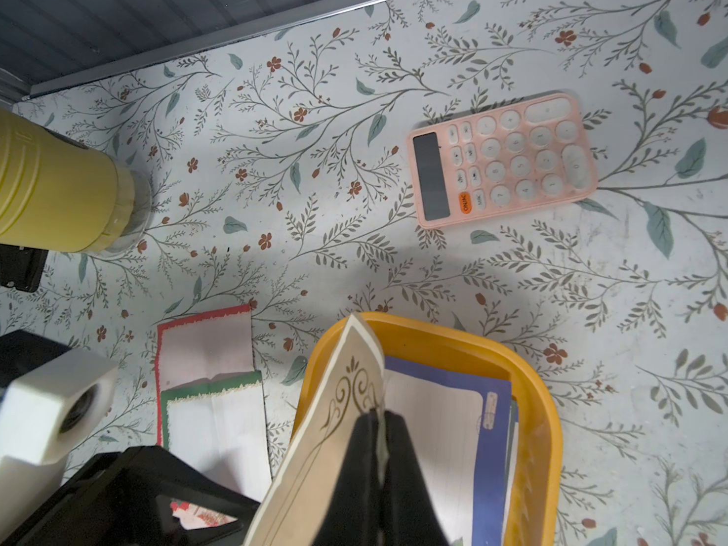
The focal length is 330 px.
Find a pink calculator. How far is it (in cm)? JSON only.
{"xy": [499, 161], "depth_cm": 27.7}
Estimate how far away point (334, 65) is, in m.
0.361
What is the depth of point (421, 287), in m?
0.292
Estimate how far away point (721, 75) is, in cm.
25.3
